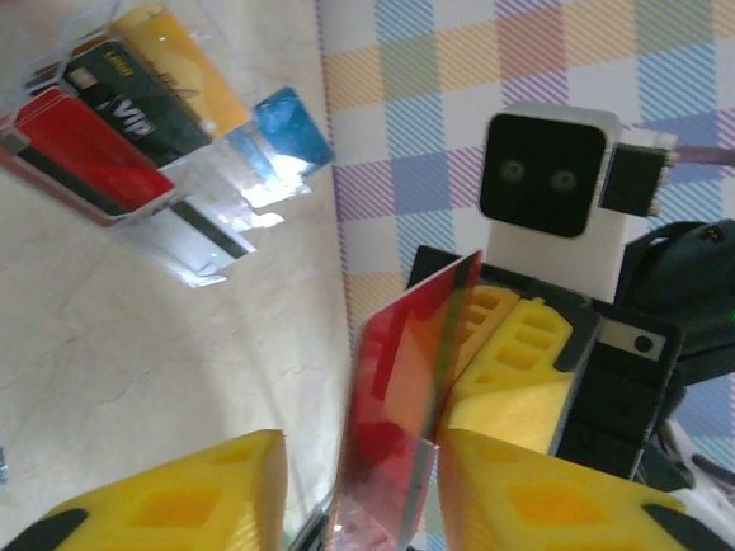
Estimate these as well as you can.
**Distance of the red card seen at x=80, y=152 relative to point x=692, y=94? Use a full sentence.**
The real-world distance between point x=692, y=94 and the red card seen at x=80, y=152 is approximately 71.8 cm.

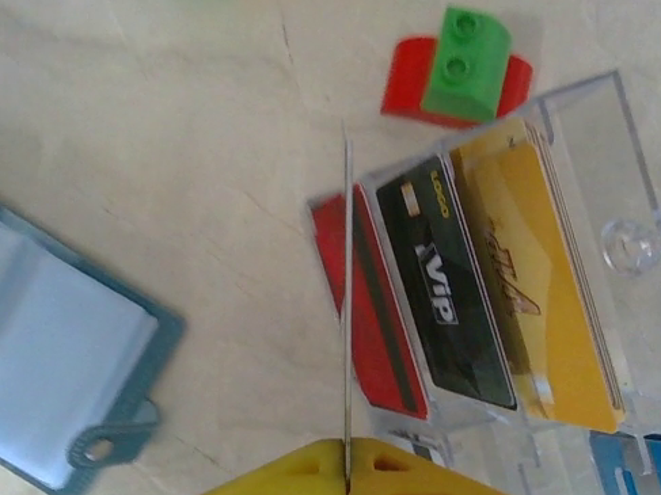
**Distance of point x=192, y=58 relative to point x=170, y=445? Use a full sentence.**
The real-world distance between point x=170, y=445 and point x=192, y=58 is approximately 18.1 cm.

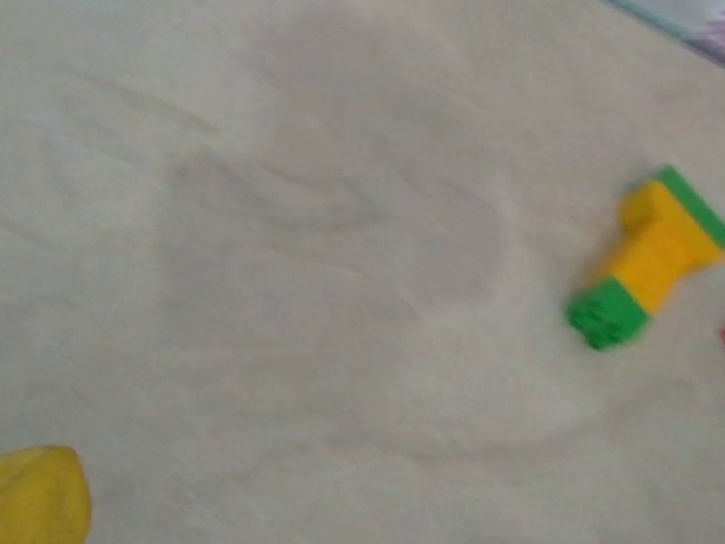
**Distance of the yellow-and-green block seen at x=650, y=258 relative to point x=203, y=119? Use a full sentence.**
The real-world distance between point x=203, y=119 and the yellow-and-green block seen at x=650, y=258 is approximately 25.3 cm.

